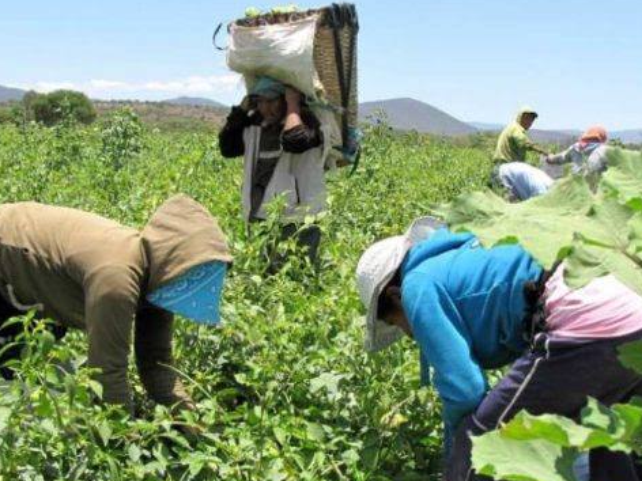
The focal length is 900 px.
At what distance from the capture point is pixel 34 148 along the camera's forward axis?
33.0 ft

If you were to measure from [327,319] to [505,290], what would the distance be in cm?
93

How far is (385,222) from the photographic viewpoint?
6.03 metres

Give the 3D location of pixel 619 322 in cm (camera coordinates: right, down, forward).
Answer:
(66, 18, 202)

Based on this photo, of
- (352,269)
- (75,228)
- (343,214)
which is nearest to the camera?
(75,228)

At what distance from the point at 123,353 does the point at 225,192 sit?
348 cm

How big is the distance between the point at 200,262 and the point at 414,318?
558 mm

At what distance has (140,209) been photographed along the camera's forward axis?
15.1 ft

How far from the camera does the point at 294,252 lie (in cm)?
345

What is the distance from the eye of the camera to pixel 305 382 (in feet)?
8.55

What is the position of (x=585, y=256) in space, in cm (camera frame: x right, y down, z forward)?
(24, 1, 83)

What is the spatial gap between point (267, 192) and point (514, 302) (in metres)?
2.55

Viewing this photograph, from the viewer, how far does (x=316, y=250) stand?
4.51 m

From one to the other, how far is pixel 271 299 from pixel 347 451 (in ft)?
3.40

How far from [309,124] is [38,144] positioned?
24.1 ft

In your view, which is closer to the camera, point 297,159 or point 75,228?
point 75,228

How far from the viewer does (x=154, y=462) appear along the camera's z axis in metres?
2.03

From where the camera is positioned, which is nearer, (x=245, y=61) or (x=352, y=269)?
(x=352, y=269)

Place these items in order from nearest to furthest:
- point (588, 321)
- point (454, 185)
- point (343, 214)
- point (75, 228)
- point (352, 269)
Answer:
point (588, 321), point (75, 228), point (352, 269), point (343, 214), point (454, 185)

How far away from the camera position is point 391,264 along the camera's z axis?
224cm

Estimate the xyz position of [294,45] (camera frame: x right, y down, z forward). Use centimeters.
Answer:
(-13, -93, 430)

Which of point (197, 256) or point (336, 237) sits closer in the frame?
point (197, 256)

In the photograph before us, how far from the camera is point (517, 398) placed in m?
2.05
